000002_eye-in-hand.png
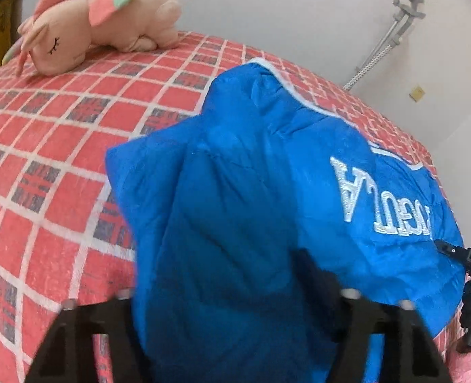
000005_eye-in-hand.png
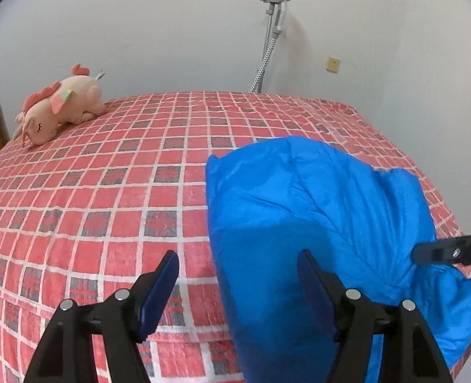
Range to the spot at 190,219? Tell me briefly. About 25.8 centimeters.
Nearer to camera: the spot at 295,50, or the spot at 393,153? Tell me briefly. The closer one is the spot at 393,153.
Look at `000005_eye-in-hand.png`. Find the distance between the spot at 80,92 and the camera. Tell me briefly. Around 42.2 centimeters.
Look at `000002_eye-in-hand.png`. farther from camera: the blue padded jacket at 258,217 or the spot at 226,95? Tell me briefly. The spot at 226,95.
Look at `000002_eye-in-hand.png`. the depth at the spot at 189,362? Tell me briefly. Roughly 6.1 centimeters from the viewpoint.
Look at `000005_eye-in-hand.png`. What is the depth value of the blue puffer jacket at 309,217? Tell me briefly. Close to 15.5 centimeters.
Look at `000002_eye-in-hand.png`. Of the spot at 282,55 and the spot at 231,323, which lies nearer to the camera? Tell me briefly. The spot at 231,323, it seems.
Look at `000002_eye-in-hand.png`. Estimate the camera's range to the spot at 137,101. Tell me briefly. Its depth is about 19.4 centimeters.
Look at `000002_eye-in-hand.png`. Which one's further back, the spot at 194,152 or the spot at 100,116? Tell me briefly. The spot at 100,116, it's more distant.
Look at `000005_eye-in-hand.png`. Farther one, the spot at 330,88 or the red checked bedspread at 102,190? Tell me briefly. Probably the spot at 330,88.
